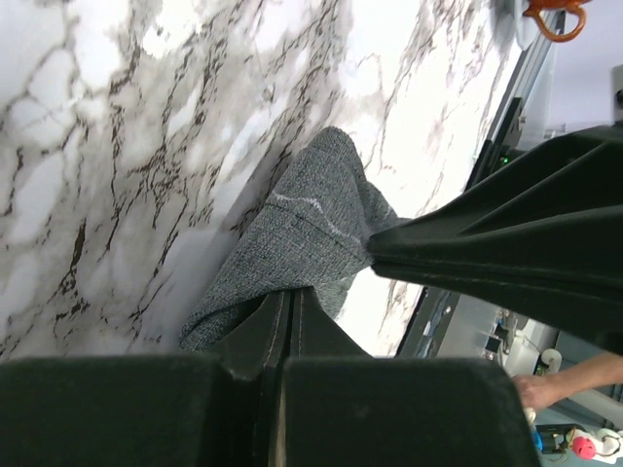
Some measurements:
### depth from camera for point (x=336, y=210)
5 in

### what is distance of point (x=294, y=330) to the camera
4 in

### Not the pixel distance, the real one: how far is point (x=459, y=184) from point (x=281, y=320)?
13 in

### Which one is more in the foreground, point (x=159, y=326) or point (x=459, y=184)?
Point (x=159, y=326)

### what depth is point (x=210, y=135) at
5 in

